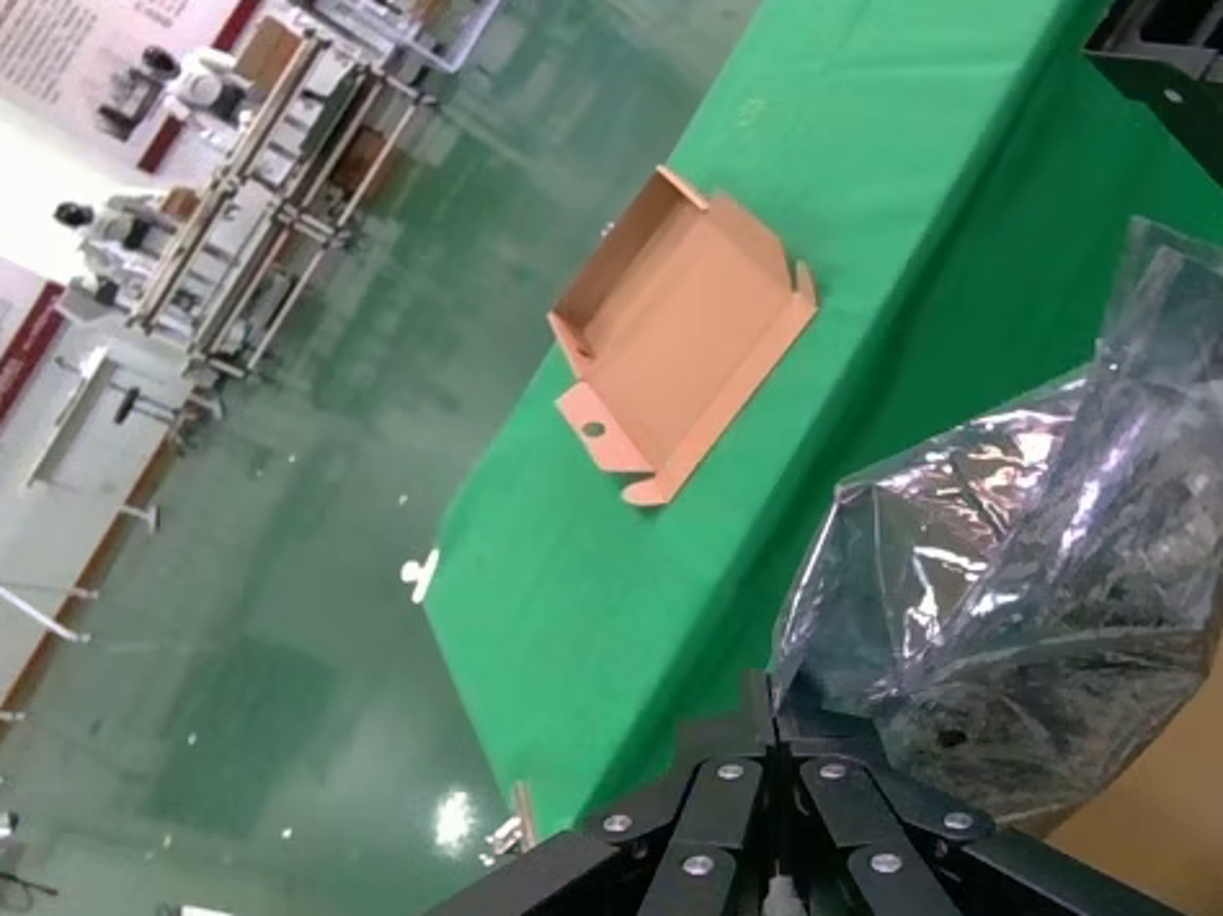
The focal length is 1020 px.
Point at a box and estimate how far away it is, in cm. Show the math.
Pixel: (690, 305)
Edges: (581, 442), (754, 218)
Apparent size = √((754 − 581)² + (442 − 218)²) = 283 px
Real size ≈ 30.0 cm
Depth = focal length × real size / apparent size = 1020 × 30.0 / 283 = 108.1 cm
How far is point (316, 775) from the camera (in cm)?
327.2
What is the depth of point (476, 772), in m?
2.564
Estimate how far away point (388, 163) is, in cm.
703.0
